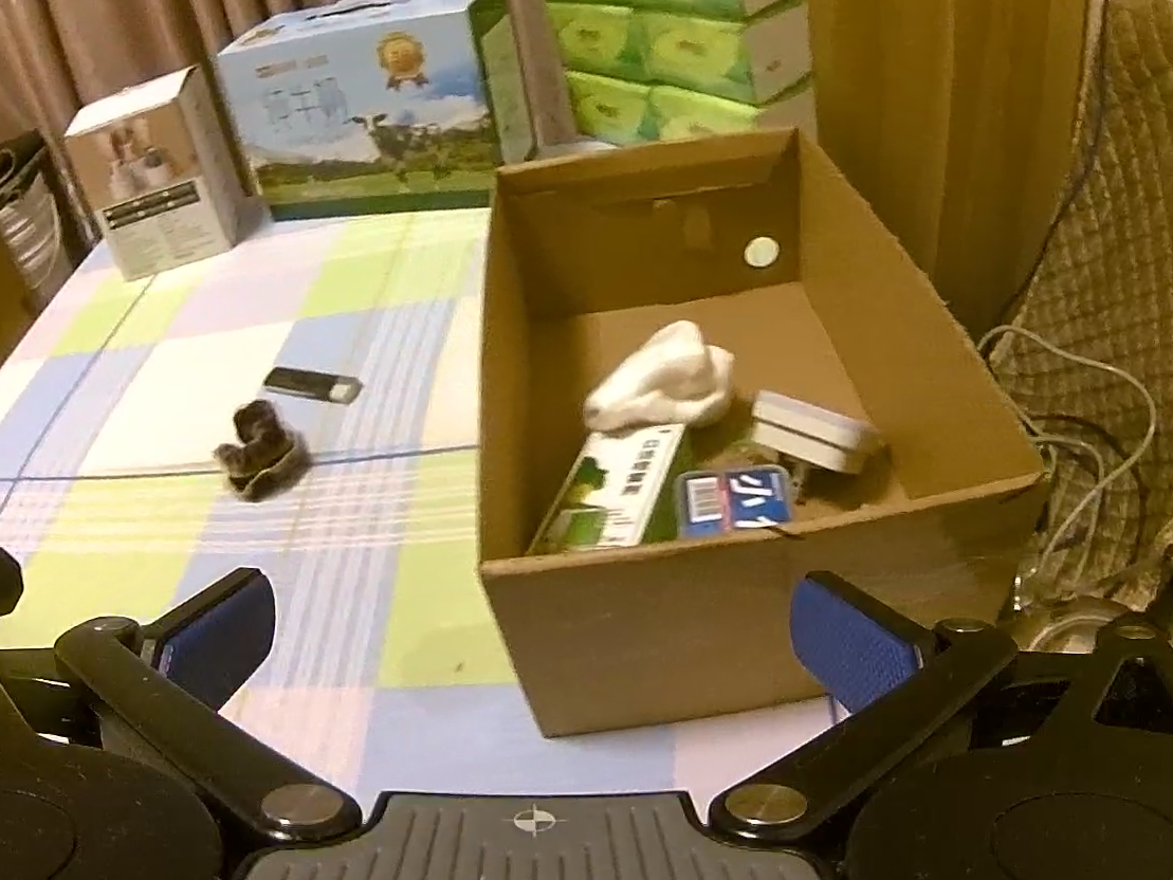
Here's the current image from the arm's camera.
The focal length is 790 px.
Operator: If the blue packet near (737, 499) stays put and the dark brown scrunchie is nudged so they touch, which way is the dark brown scrunchie nudged, left or right, as the camera sees it?
Robot: Right
Operator: If a scanner moves across this frame left to right, which of the blue packet near (737, 499) or the dark brown scrunchie gets scanned earlier?
Robot: The dark brown scrunchie
